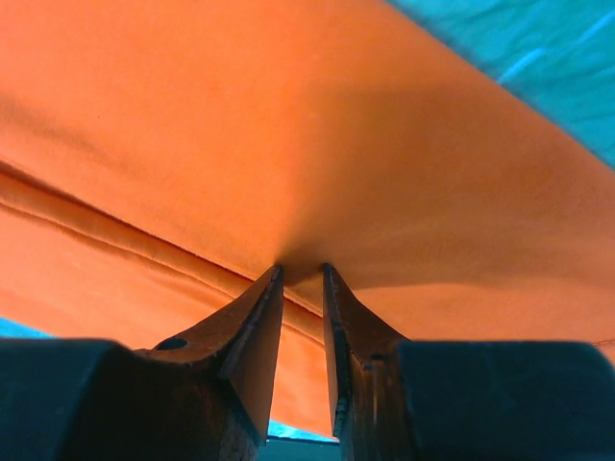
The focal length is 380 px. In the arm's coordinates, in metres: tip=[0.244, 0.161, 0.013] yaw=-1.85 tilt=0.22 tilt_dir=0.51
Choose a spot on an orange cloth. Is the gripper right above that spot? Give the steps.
Orange cloth: at (193, 144)
Going straight down, the gripper lands at: (302, 273)
Gap right in the picture: about -0.032 m
Gap up in the picture: about 0.055 m
Picture right, in the arm's axes = (cos(yaw), sin(yaw)) = (cos(-1.85), sin(-1.85)) = (-0.276, -0.961)
Picture up, in the arm's axes = (-sin(yaw), cos(yaw)) = (0.961, -0.276)
Move = gap right * picture right + gap up * picture up = -0.032 * (-0.276, -0.961) + 0.055 * (0.961, -0.276) = (0.062, 0.016) m
Goal = tip + move = (0.244, 0.161) + (0.062, 0.016) = (0.306, 0.177) m
Distance to move = sqrt(0.062^2 + 0.016^2) = 0.064 m
Lined up (within 0.02 m)? 0.064 >= 0.02, so no
